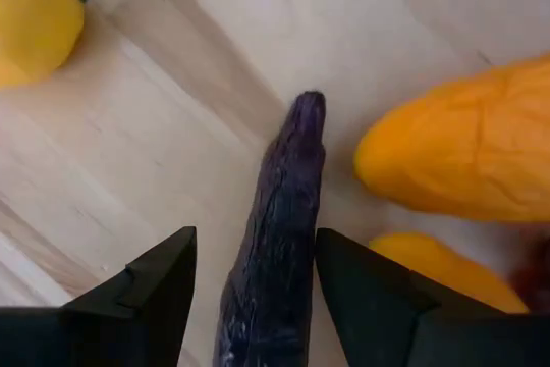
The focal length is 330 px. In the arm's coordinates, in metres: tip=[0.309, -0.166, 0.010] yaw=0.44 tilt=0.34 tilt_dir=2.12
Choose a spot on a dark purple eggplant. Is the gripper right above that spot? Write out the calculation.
Dark purple eggplant: at (296, 162)
Going straight down, the gripper lands at: (262, 244)
Offset right in the image ≈ 0.010 m
Offset up in the image ≈ 0.026 m
Image right, in the arm's axes = (cos(yaw), sin(yaw)) = (cos(0.44), sin(0.44)) = (0.905, 0.426)
Image up, in the arm's axes = (-sin(yaw), cos(yaw)) = (-0.426, 0.905)
Move = offset right · image right + offset up · image up = 0.010 · (0.905, 0.426) + 0.026 · (-0.426, 0.905) = (-0.002, 0.028) m
Target = tip + move = (0.309, -0.166) + (-0.002, 0.028) = (0.307, -0.138) m
Distance to move = √((-0.002)² + 0.028²) = 0.028 m
Lined up (within 0.02 m)? 0.028 ≥ 0.02, so no
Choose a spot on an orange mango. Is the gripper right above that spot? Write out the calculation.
Orange mango: at (464, 153)
Going straight down, the gripper lands at: (262, 244)
Offset right in the image ≈ 0.049 m
Offset up in the image ≈ 0.028 m
Image right, in the arm's axes = (cos(yaw), sin(yaw)) = (cos(0.44), sin(0.44)) = (0.905, 0.426)
Image up, in the arm's axes = (-sin(yaw), cos(yaw)) = (-0.426, 0.905)
Move = offset right · image right + offset up · image up = 0.049 · (0.905, 0.426) + 0.028 · (-0.426, 0.905) = (0.032, 0.046) m
Target = tip + move = (0.309, -0.166) + (0.032, 0.046) = (0.341, -0.120) m
Distance to move = √(0.032² + 0.046²) = 0.056 m
Lined up (within 0.02 m)? 0.056 ≥ 0.02, so no
